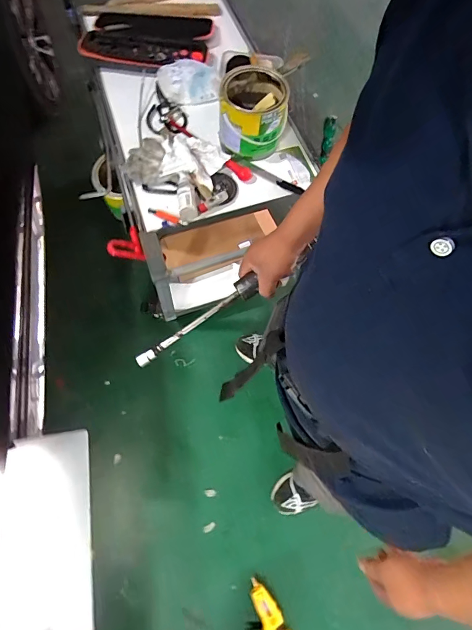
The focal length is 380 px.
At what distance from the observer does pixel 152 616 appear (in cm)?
122.4

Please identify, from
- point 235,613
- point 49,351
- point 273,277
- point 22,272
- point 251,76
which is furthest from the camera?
point 22,272

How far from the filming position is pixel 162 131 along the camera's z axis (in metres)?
0.94

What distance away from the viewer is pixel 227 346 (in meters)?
1.46

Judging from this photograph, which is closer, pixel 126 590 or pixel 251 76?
pixel 251 76

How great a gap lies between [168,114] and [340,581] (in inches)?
59.21

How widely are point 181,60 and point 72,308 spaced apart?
104.8cm

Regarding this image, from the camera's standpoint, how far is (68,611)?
884 millimetres

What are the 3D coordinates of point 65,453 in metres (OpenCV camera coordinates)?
(-0.419, 0.329, 0.969)

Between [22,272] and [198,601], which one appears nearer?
[198,601]

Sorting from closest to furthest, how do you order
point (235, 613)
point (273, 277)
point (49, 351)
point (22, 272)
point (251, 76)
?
point (273, 277), point (251, 76), point (235, 613), point (49, 351), point (22, 272)

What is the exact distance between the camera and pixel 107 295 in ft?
5.32

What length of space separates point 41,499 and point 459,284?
3.409ft

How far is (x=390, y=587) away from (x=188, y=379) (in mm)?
948

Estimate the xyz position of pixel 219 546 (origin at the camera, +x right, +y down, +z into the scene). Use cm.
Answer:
(-5.7, 70.5, 129.1)

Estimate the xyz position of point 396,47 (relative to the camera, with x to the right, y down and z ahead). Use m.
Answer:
(0.111, -0.185, 0.249)

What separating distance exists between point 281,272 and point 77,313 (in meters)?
1.19

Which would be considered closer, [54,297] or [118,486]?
[118,486]

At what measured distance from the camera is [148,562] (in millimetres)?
1265

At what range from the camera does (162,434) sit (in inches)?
54.25

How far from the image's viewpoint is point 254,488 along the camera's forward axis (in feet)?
4.53

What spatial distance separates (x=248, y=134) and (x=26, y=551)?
42.24 inches

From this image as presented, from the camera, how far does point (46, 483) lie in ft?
3.13
